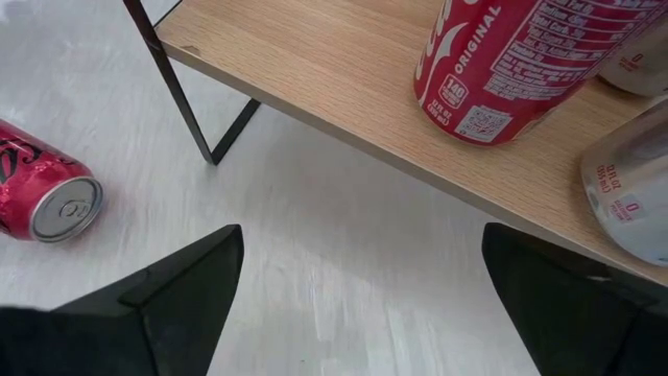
the red cola can at [516, 51] along-axis distance ahead of gripper ... 2.9 cm.
forward gap from the fingertips along the approach axis to the silver can at [624, 161] ... 3.8 cm.
gripper line to the silver can at [624, 161], vertical (wrist cam) ... Up: 1.7 cm.
the red cola can at [516, 51] left/right of gripper ... Right.
the silver can at [624, 161] lateral offset from jaws ... Right: 11.1 cm.
